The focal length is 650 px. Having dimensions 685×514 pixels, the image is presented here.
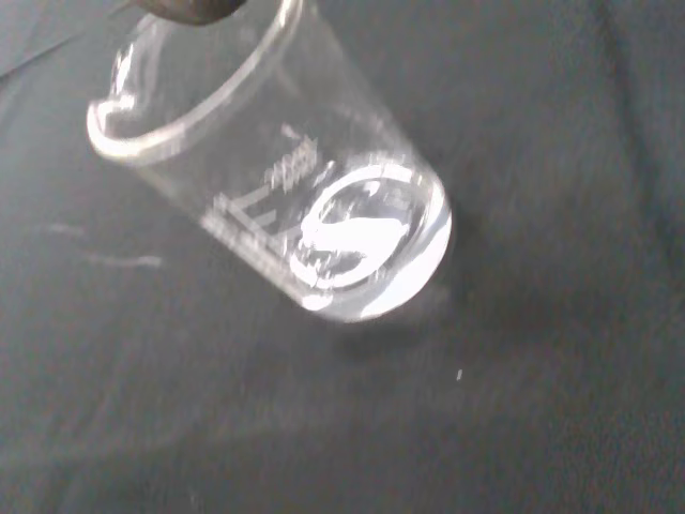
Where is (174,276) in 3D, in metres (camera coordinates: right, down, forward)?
(-0.076, 0.008, 0.290)

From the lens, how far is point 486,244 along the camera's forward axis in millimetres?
212

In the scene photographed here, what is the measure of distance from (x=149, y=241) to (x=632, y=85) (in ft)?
0.718

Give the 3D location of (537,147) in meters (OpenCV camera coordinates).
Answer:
(0.065, -0.038, 0.222)

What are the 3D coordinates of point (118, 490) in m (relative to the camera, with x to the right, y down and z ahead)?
(-0.082, 0.085, 0.240)

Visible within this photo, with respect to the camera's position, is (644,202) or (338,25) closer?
(644,202)

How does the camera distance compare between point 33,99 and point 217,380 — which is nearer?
point 217,380

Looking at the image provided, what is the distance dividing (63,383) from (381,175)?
0.611ft

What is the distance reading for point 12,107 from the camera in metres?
0.515

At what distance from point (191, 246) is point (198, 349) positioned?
2.28 inches

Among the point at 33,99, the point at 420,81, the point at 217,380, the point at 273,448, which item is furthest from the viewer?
the point at 33,99

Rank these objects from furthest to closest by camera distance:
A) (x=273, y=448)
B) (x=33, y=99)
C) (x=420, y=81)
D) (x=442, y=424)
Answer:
(x=33, y=99), (x=420, y=81), (x=273, y=448), (x=442, y=424)

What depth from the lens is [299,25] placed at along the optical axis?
6.30 inches

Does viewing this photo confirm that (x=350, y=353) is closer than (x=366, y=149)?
No

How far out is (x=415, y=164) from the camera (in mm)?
221

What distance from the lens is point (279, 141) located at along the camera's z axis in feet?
0.533

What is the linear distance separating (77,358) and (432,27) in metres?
0.216

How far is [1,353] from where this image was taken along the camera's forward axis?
1.094 feet

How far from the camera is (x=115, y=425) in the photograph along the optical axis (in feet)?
0.851

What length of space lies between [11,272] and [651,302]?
336 millimetres

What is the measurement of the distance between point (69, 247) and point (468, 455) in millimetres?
259

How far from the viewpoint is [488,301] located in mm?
200

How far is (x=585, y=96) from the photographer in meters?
0.223
